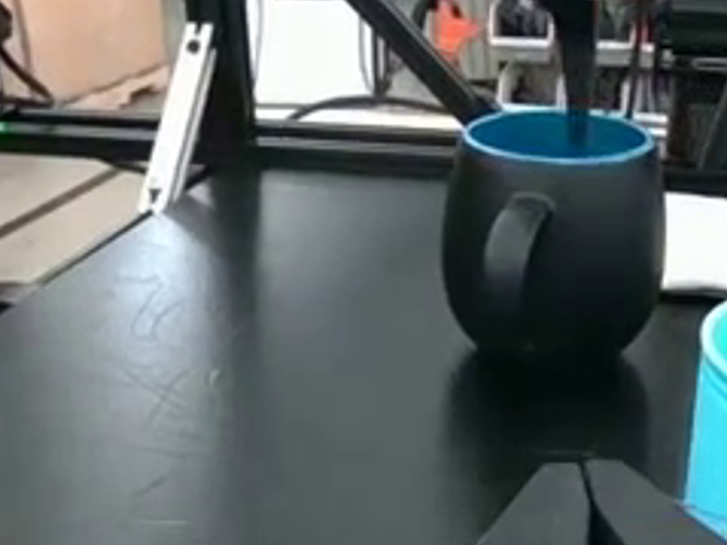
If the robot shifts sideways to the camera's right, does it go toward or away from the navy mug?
toward
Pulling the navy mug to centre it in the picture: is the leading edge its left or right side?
left
